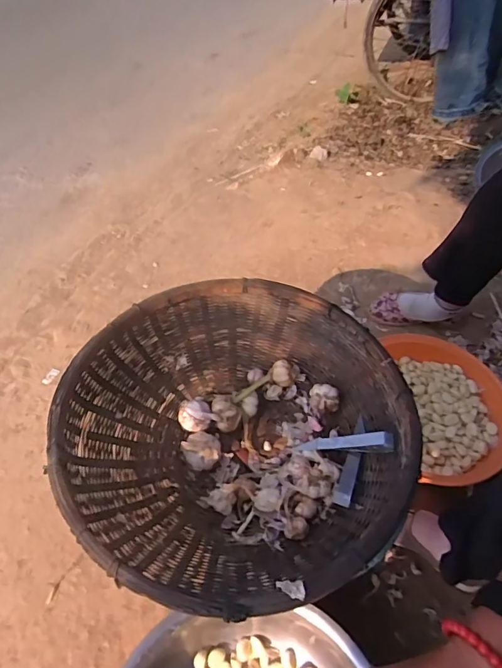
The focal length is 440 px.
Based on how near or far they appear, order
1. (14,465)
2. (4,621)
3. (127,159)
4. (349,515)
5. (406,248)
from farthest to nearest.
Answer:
1. (127,159)
2. (406,248)
3. (14,465)
4. (4,621)
5. (349,515)

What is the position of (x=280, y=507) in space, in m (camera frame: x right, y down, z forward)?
(0.036, 0.213, 0.538)

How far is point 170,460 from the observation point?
23.84 inches

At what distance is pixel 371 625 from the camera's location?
0.67 meters

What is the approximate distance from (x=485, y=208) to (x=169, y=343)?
1.909 ft

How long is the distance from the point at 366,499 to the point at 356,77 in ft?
7.02

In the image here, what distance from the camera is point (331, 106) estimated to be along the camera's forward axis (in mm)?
1809

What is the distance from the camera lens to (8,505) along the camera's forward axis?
89.8 cm

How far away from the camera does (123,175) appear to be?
5.983 ft

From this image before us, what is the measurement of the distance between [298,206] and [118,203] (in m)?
0.75

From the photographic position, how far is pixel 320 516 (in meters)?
0.54

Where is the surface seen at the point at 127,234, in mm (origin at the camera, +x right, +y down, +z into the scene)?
(-447, -360, 1590)

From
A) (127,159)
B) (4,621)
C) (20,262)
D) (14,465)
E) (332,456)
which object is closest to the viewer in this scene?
(332,456)

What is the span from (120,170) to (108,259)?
1.898ft

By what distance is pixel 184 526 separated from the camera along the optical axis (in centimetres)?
53.9

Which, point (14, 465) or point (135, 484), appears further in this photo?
point (14, 465)

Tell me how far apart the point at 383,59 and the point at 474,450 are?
66.28 inches

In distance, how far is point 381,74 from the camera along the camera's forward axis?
6.030 ft

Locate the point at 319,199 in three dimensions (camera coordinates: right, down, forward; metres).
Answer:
(0.216, -0.423, 1.378)

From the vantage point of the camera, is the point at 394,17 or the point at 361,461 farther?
the point at 394,17

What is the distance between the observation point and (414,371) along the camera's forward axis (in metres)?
0.89

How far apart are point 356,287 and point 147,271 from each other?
2.210 feet

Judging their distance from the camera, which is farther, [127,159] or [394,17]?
[127,159]
